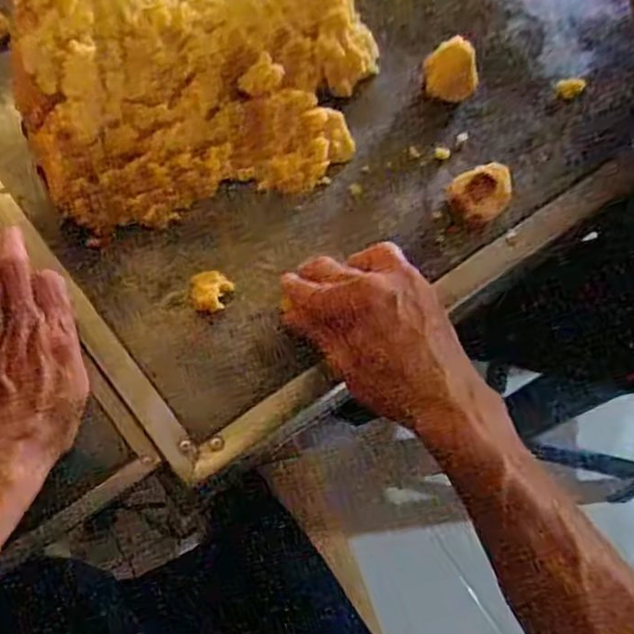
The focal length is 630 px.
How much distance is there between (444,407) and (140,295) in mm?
229

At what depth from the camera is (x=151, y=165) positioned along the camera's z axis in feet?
1.596

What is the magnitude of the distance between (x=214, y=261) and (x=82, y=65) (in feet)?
0.522

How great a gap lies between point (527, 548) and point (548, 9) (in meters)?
0.468

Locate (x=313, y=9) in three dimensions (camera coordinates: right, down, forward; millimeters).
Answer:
(-10, -224, 532)

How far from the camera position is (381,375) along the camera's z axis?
0.409m

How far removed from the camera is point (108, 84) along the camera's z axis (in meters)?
0.466

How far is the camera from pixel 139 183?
48.4 centimetres

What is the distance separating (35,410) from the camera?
366 mm

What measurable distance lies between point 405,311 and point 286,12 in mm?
272

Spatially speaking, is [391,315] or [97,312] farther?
[97,312]

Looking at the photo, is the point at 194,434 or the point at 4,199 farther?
the point at 4,199

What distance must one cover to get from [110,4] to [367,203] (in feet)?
0.762

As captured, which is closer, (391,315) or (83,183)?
(391,315)

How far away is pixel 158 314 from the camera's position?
0.462m

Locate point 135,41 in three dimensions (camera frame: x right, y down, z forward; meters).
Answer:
(-0.131, -0.189, 0.466)

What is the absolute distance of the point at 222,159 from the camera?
0.508 meters

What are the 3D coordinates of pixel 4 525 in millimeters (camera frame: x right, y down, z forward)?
(-185, 122, 335)

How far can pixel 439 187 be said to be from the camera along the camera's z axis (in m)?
0.543

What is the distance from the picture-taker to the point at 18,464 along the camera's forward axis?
13.81 inches

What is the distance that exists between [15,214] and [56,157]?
5.5 cm
